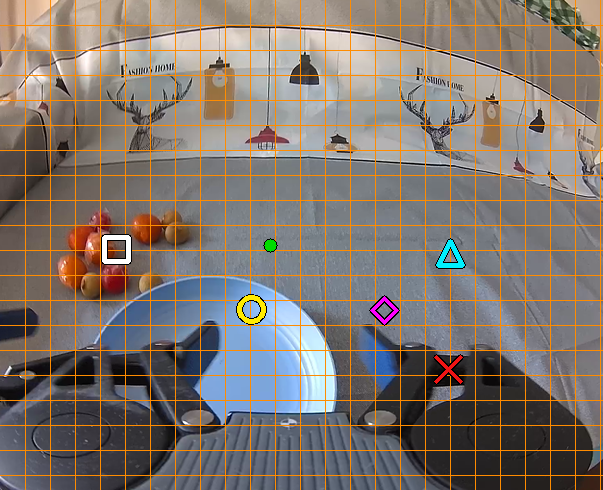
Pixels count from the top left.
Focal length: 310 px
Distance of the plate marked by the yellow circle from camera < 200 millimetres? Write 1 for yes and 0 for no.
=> 0
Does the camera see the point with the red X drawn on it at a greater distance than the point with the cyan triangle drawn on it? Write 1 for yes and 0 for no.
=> 0
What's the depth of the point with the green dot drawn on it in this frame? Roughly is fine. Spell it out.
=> three hundred fifty-seven millimetres
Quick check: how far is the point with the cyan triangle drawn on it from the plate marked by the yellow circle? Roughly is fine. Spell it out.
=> two hundred fifty-nine millimetres
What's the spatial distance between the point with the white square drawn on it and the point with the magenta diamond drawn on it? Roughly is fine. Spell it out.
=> three hundred seventeen millimetres
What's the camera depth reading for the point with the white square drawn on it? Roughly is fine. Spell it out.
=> three hundred thirty-two millimetres
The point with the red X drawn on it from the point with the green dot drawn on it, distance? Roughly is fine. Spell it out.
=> two hundred ninety millimetres
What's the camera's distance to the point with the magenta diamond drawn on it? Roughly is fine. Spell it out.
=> two hundred ninety-seven millimetres
